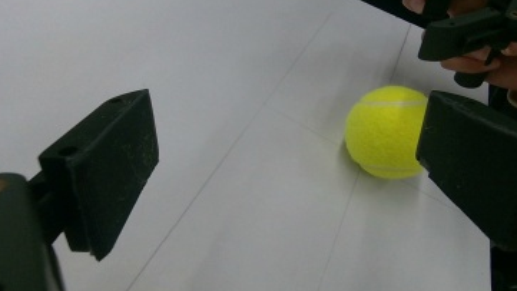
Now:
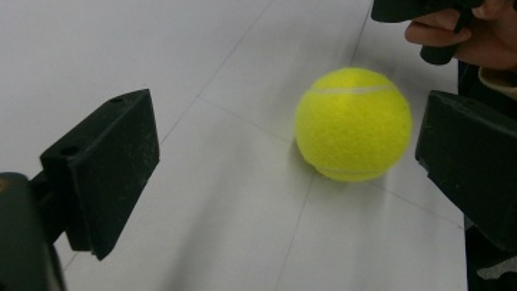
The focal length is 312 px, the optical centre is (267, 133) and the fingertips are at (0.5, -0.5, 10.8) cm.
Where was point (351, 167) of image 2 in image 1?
[393, 164]
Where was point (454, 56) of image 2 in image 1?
[485, 80]
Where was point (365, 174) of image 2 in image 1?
[404, 171]
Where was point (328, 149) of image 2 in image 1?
[374, 149]
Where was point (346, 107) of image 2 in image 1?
[391, 116]
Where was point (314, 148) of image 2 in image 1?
[362, 148]
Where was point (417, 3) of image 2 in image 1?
[455, 48]
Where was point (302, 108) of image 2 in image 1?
[353, 116]
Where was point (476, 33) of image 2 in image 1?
[505, 63]
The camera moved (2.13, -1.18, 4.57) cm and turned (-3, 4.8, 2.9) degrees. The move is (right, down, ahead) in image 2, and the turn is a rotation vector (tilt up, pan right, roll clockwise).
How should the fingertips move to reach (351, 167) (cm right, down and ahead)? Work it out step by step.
Same point in image 1: (393, 164)
Lens distortion: small
Without the rotation = (393, 164) rotated by (3, -4.8, -2.9) degrees = (364, 141)
Parallax in y = 141 − 167 = -26 px
Pixels from centre = 141 − 133 = 8 px
Depth = (focal length × move down − pixels from centre × move ahead) / parallax = (312 × (-1.18) − 8 × 4.57) / (-26) = (-368.16 − 36.56) / (-26) = -404.72 / (-26) = 15.6 cm
Right of the camera = (x − centre x) × depth / focal length = (351 − 267) × 15.6 / 312 = 4.2 cm
Down from the camera = (y − centre y) × depth / focal length = (167 − 133) × 15.6 / 312 = 1.7 cm
Offset = (right, down, depth) − fingertips = (4.2, 1.7, 15.6) − (0.5, -0.5, 10.8) = (3.7, 2.2, 4.8) cm
Would the fingertips close on that exact spot? no
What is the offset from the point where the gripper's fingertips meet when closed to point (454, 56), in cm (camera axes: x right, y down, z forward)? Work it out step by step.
Same point in image 1: (485, 80)
Lens distortion: small
Without the rotation = (485, 80) rotated by (3, -4.8, -2.9) degrees = (447, 56)
Parallax in x = 447 − 454 = -7 px, too small to triangulate
Depth ≈ 25.8 cm
Right of the camera = (x − centre x) × depth / focal length = (454 − 267) × 25.8 / 312 = 15.5 cm
Down from the camera = (y − centre y) × depth / focal length = (56 − 133) × 25.8 / 312 = -6.4 cm
Offset = (right, down, depth) − fingertips = (15.5, -6.4, 25.8) − (0.5, -0.5, 10.8) = (15.0, -5.9, 15.0) cm
Would the fingertips close on that exact spot? no
